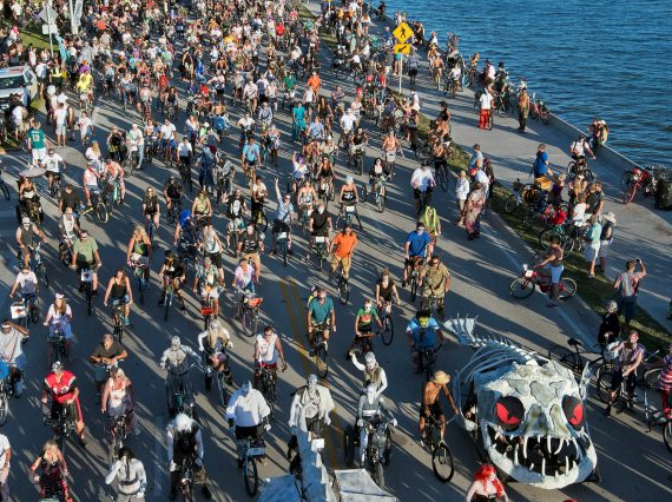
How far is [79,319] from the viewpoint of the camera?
1815cm

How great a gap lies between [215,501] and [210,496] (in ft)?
0.34

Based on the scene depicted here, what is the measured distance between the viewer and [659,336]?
1845cm

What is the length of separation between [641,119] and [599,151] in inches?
711

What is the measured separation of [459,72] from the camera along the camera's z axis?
39.1m

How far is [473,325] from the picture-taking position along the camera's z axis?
57.0 feet

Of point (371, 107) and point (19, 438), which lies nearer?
point (19, 438)

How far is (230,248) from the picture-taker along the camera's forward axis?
21.4 meters

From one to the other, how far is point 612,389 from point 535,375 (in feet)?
9.30

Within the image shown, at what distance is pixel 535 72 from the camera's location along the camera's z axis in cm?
5861

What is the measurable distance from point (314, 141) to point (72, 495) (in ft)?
49.2

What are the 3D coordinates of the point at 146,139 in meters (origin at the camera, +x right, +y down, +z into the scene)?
(-5.96, -3.51, 28.79)

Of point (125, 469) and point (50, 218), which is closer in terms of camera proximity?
point (125, 469)

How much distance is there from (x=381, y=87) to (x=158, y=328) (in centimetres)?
2072

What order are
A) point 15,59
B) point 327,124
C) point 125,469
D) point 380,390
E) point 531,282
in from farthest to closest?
1. point 15,59
2. point 327,124
3. point 531,282
4. point 380,390
5. point 125,469

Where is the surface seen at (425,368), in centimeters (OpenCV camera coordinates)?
(160, 211, 1642)

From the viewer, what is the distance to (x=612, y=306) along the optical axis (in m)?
16.2

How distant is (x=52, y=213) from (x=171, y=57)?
18.9m

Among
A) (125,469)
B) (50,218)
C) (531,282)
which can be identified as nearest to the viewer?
(125,469)

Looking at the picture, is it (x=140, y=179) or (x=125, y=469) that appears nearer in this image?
(x=125, y=469)

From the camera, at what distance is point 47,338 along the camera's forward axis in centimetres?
1731

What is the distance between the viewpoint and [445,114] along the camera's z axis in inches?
1137

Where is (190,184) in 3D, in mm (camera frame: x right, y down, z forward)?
(-4132, -1887, 25916)
